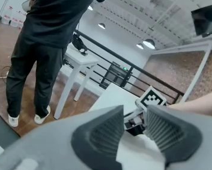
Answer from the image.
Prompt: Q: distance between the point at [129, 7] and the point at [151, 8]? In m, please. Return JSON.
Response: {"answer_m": 1.337}

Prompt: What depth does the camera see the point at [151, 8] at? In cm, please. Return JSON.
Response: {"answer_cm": 164.7}

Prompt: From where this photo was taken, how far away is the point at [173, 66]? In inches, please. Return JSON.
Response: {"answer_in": 106.2}

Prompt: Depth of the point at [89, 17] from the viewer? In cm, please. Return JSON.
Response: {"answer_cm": 423.2}

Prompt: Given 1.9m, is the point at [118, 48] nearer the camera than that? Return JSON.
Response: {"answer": false}

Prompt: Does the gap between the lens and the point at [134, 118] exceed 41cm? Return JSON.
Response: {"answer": false}

